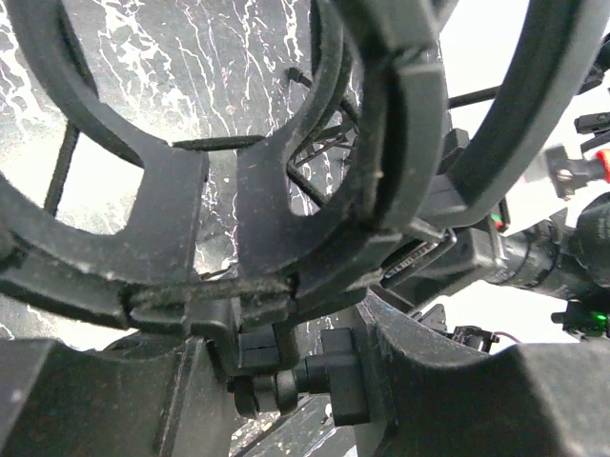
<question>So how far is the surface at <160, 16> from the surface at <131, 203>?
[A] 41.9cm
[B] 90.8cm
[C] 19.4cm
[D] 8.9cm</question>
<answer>[C]</answer>
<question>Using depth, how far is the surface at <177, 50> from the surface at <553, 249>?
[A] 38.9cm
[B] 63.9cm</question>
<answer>[A]</answer>
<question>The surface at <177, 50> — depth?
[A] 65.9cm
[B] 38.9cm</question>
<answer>[B]</answer>
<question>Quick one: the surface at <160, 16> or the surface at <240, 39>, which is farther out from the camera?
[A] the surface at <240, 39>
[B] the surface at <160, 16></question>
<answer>[A]</answer>
